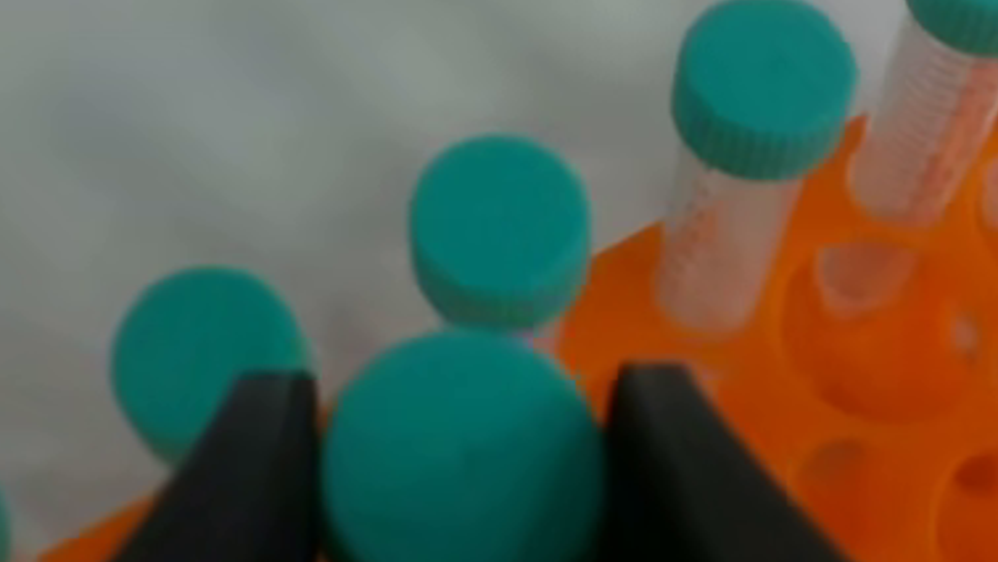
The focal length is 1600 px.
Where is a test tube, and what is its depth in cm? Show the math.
Position in the image: (463, 486)
Edge pixels: (326, 523), (598, 523)
Size in pixels = 598 - 326 = 272 px
Physical size ≈ 1.8 cm
Distance = focal length * physical size / size in pixels = 1600 * 1.8 / 272 = 10.6 cm
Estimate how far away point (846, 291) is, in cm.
27.3
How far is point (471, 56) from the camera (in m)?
0.331
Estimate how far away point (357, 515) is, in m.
0.107
